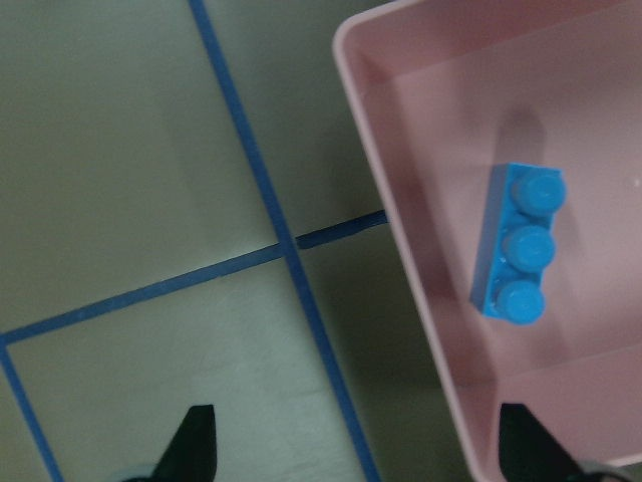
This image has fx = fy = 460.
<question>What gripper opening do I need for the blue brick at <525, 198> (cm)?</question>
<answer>4.9 centimetres</answer>
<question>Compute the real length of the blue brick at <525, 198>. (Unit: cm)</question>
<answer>9.6 centimetres</answer>
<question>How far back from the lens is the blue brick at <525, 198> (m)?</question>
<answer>0.283 metres</answer>
